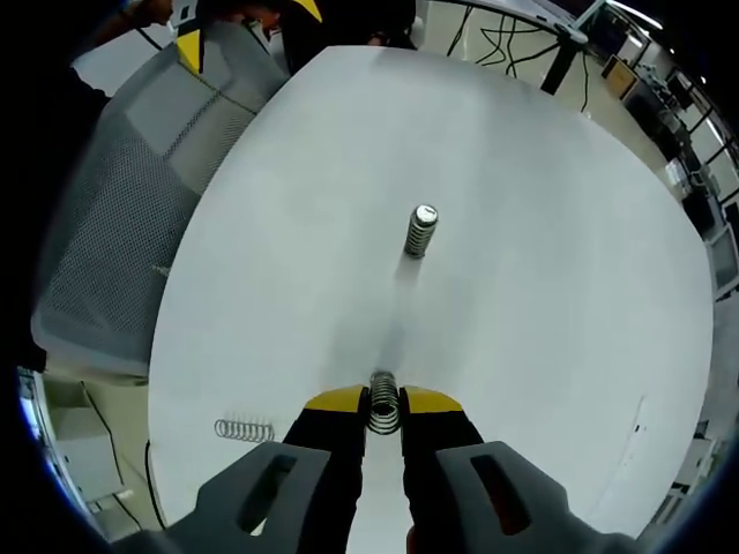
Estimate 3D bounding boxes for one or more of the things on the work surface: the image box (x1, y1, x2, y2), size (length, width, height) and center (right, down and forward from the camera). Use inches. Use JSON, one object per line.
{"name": "silver metal cylinder", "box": [404, 204, 438, 259], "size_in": [0.5, 0.5, 2.3], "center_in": [1.2, -1.0, 6.0]}

